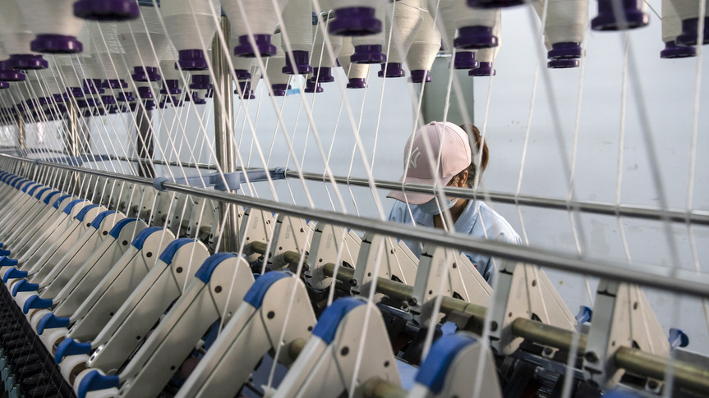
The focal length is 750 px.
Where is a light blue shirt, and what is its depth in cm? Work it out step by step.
Location: (465, 224)
Edges: (389, 214), (521, 242)
Span in pixels = sqrt((521 - 389)^2 + (242 - 214)^2) = 135 px
Real span ≈ 35.4 cm
Depth = focal length * real span / span in pixels = 750 * 35.4 / 135 = 196.7 cm
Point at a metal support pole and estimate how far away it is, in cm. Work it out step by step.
Location: (224, 133)
Edges: (223, 16), (227, 251)
Span in pixels = sqrt((227 - 223)^2 + (251 - 16)^2) = 235 px
Real span ≈ 61.0 cm
Depth = focal length * real span / span in pixels = 750 * 61.0 / 235 = 194.7 cm
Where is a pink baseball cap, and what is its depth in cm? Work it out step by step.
Location: (441, 162)
Edges: (401, 200), (458, 125)
Span in pixels = sqrt((458 - 401)^2 + (200 - 125)^2) = 94 px
Real span ≈ 23.9 cm
Depth = focal length * real span / span in pixels = 750 * 23.9 / 94 = 190.7 cm
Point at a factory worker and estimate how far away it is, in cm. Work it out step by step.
Location: (448, 175)
Edges: (422, 127), (488, 280)
Span in pixels = sqrt((488 - 422)^2 + (280 - 127)^2) = 167 px
Real span ≈ 42.7 cm
Depth = focal length * real span / span in pixels = 750 * 42.7 / 167 = 191.8 cm
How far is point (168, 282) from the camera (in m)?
1.424
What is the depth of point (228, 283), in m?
1.306
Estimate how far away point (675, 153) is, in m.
2.374
